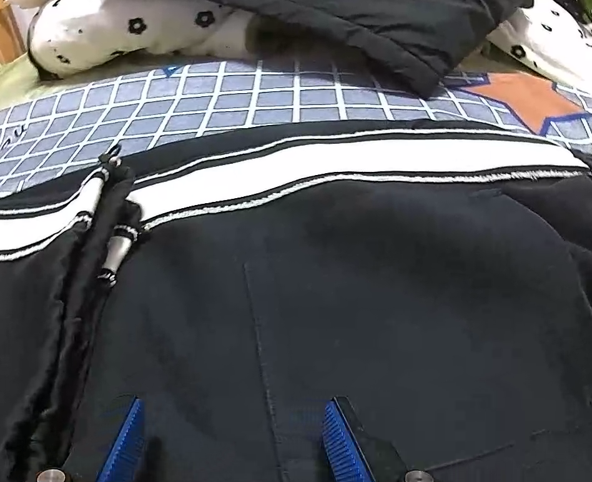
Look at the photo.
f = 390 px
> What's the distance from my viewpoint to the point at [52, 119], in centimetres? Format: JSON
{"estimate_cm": 39.3}
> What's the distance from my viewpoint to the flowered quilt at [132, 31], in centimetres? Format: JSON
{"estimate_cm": 44.9}
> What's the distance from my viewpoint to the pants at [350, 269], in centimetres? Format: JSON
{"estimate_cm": 18.9}
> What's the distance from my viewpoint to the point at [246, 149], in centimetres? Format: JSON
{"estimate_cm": 25.2}
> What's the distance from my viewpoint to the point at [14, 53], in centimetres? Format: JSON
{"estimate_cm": 79.8}
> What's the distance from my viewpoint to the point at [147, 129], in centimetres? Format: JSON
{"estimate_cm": 34.7}
